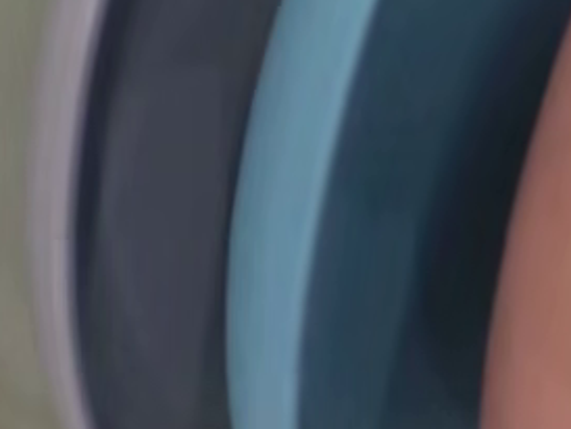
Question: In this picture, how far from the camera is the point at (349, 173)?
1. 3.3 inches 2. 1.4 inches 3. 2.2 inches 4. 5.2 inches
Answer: 4.

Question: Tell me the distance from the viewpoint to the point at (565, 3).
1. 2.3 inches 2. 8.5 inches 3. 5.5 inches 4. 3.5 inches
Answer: 3.

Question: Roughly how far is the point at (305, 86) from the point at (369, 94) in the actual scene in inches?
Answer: 0.3 inches

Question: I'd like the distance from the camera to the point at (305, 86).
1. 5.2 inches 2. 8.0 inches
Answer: 1.

